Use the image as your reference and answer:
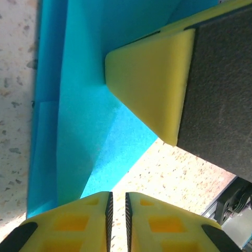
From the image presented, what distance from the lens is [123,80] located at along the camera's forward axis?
0.075m

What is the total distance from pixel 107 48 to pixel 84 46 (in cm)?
1.1

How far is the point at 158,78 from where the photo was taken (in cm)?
6.1

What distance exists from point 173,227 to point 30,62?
72 millimetres

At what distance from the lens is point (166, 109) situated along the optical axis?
6.3 centimetres

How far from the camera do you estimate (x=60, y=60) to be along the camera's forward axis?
0.234ft

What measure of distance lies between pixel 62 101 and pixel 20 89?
16 mm

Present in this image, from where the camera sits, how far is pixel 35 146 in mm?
78

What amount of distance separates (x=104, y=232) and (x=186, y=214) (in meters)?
0.028

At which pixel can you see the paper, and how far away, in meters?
(80,105), 0.084 meters

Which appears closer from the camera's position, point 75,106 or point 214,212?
point 75,106

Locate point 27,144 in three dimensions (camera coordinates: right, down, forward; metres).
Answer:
(-0.038, 0.007, 0.077)

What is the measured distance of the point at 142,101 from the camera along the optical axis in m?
0.070

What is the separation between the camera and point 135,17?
0.275 ft

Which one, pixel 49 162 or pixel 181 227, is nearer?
pixel 181 227

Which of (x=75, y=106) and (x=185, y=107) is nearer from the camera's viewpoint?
(x=185, y=107)

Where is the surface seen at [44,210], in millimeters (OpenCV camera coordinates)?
(-39, 40, 95)

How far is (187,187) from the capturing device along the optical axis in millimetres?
194
